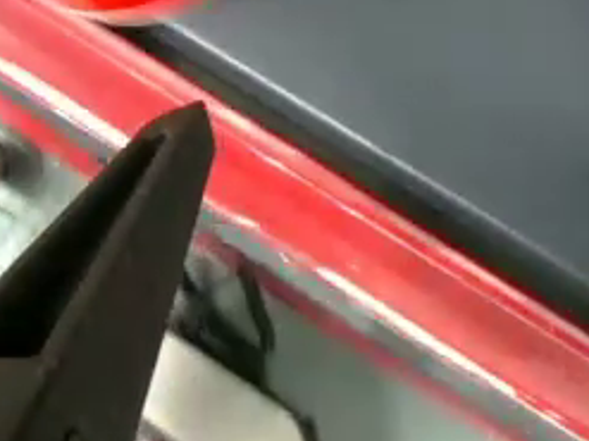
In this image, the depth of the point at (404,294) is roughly 184 millimetres.
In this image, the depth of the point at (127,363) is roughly 102 millimetres.
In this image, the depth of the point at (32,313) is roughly 94 millimetres.
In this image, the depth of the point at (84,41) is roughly 207 millimetres.
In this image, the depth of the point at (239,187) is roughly 194 millimetres.
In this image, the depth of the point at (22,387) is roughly 83 millimetres.
